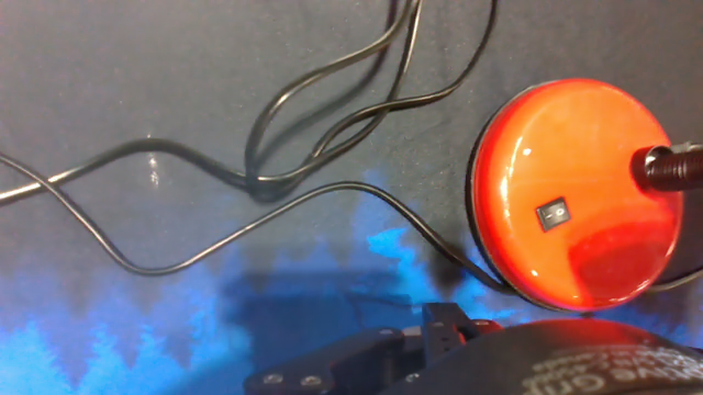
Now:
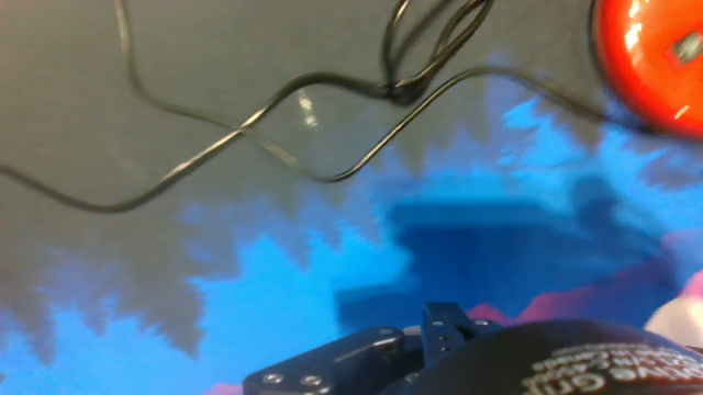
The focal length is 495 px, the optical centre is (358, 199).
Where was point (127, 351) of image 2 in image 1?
out of view
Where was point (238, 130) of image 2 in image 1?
[42, 183]
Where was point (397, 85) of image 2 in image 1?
[261, 178]
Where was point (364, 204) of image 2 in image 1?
[186, 310]
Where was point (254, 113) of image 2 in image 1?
[69, 168]
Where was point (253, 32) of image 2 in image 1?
[98, 73]
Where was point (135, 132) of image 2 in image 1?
out of view
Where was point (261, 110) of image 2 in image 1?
[80, 166]
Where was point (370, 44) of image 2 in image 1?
[240, 126]
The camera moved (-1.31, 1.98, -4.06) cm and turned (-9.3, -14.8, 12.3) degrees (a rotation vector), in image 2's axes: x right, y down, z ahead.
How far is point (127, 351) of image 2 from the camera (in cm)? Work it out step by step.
Match in image 1: out of view, so can't triangulate
Depth by eye ≈ 30.8 cm
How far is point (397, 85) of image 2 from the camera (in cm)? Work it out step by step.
Match in image 1: (261, 178)
Lens distortion: small
Without the rotation = (261, 178) rotated by (9.3, 14.8, -12.3) degrees = (378, 105)
Disparity in y = 105 − 85 = 20 px
Pixels from centre = 105 − 199 = -94 px
Depth = (focal length × move down − pixels from centre × move ahead) / disparity = (495 × 1.98 − (-94) × (-4.06)) / 20 = (980.1 − 381.64) / 20 = 598.46 / 20 = 29.9 cm
